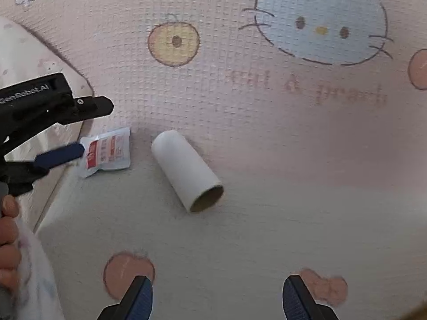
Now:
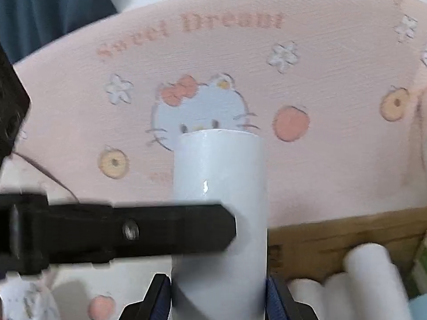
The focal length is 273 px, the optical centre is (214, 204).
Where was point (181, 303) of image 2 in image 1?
moved
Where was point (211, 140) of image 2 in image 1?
moved
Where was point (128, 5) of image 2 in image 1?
out of view
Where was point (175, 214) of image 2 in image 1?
moved
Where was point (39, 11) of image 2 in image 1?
out of view
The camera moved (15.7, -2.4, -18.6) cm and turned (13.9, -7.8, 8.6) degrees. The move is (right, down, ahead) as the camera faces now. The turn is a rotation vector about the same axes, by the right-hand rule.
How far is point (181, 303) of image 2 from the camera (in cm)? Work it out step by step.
Same point in image 1: it moved, so can't triangulate
Estimated depth ~ 11.7 cm
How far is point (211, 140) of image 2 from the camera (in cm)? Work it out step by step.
Same point in image 1: it moved, so can't triangulate
Estimated depth ~ 11.9 cm
